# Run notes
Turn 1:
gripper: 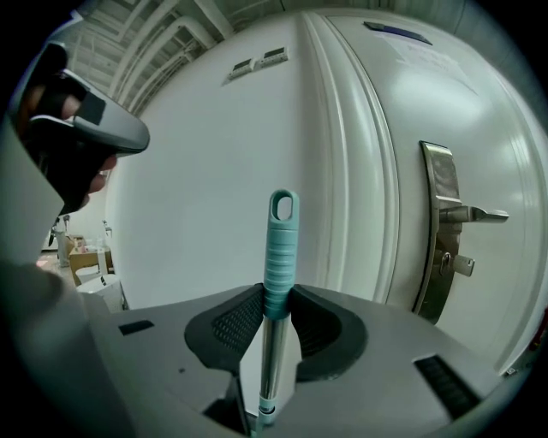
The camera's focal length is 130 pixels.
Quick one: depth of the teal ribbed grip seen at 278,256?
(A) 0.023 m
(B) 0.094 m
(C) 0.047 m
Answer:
B
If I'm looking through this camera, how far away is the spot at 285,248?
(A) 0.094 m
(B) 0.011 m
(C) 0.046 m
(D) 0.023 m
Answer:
A
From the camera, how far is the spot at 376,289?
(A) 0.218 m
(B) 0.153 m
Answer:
B
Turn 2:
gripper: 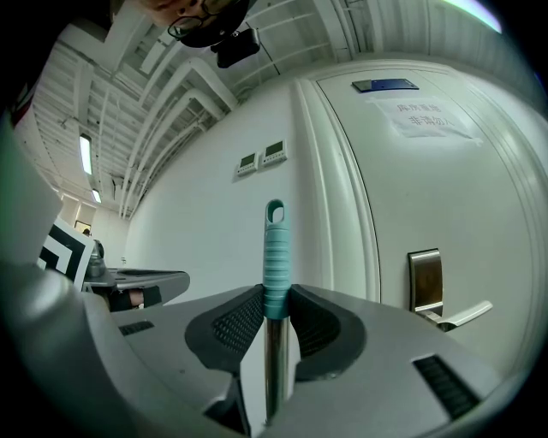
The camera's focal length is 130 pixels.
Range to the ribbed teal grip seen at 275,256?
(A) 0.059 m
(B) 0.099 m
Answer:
B
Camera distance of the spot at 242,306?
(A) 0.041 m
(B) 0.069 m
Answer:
B
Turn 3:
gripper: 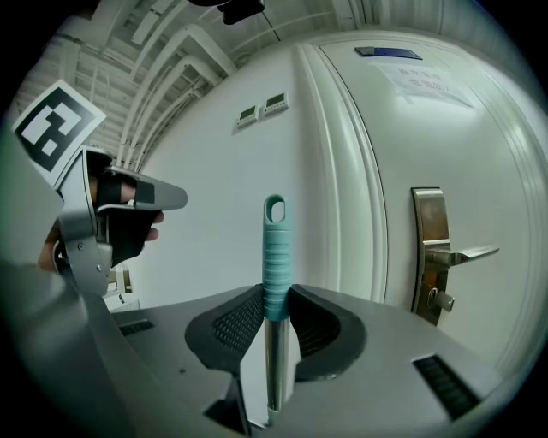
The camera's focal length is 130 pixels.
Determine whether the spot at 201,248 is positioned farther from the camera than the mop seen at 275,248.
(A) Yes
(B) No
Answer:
A
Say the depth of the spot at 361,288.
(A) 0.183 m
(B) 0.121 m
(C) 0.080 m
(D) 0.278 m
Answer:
A
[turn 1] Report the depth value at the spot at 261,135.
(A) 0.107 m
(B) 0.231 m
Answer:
B
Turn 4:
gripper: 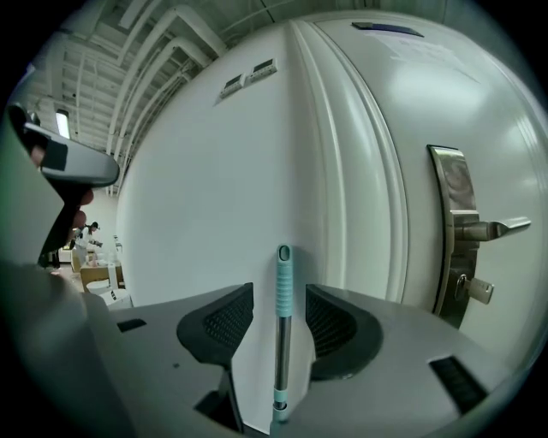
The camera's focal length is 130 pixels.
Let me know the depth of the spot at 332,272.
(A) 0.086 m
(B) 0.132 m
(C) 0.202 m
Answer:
B
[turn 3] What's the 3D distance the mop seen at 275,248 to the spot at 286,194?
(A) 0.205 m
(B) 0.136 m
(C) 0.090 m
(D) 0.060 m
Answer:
A
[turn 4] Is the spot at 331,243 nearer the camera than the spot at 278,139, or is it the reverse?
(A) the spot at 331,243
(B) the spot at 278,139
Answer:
A
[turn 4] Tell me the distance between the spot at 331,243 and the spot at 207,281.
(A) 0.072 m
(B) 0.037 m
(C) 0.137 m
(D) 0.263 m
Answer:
D
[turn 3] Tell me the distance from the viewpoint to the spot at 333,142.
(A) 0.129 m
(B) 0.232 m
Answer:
B
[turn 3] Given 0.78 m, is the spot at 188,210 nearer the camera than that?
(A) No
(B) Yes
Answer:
B
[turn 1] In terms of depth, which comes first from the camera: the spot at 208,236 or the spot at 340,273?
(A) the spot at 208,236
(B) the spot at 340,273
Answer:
B
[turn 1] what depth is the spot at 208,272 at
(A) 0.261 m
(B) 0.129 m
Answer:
A
